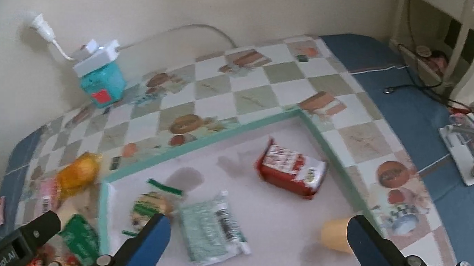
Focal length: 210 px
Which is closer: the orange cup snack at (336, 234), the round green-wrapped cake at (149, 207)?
It looks like the orange cup snack is nearer.
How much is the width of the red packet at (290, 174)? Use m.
About 0.043 m across.
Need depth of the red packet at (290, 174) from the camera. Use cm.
About 22.0 cm from the camera.
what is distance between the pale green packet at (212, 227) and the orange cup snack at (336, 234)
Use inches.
Roughly 4.7 in in a straight line.
